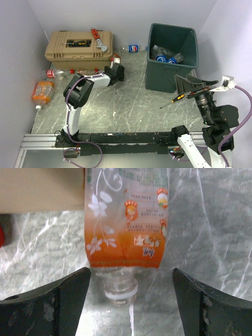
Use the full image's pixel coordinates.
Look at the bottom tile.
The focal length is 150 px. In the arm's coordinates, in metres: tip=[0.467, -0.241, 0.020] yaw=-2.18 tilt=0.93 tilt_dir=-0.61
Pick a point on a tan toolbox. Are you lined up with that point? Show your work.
Tan toolbox: pixel (35, 188)
Where the gripper would land if it went straight down: (130, 270)
Gap right in the picture: about -0.057 m
Gap up in the picture: about 0.052 m
Picture right, in the arm's axes = (cos(yaw), sin(yaw)) = (cos(-2.18), sin(-2.18)) = (-0.572, -0.820)
Picture up, in the arm's axes = (-sin(yaw), cos(yaw)) = (0.820, -0.572)
Move = gap right * picture right + gap up * picture up = -0.057 * (-0.572, -0.820) + 0.052 * (0.820, -0.572) = (0.075, 0.017) m
New position = tip + move = (0.467, -0.241) + (0.075, 0.017) = (0.542, -0.224) m
Distance to move = sqrt(0.075^2 + 0.017^2) = 0.077 m
Lined up (within 0.02 m)? 0.077 >= 0.02, so no
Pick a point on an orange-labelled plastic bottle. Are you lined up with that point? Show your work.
Orange-labelled plastic bottle: pixel (125, 220)
Where the gripper would land if it went straight down: (130, 270)
Gap right in the picture: about -0.002 m
Gap up in the picture: about 0.039 m
Picture right, in the arm's axes = (cos(yaw), sin(yaw)) = (cos(-2.18), sin(-2.18)) = (-0.572, -0.820)
Picture up, in the arm's axes = (-sin(yaw), cos(yaw)) = (0.820, -0.572)
Move = gap right * picture right + gap up * picture up = -0.002 * (-0.572, -0.820) + 0.039 * (0.820, -0.572) = (0.033, -0.021) m
New position = tip + move = (0.467, -0.241) + (0.033, -0.021) = (0.500, -0.262) m
Distance to move = sqrt(0.033^2 + (-0.021)^2) = 0.039 m
Lined up (within 0.02 m)? 0.039 >= 0.02, so no
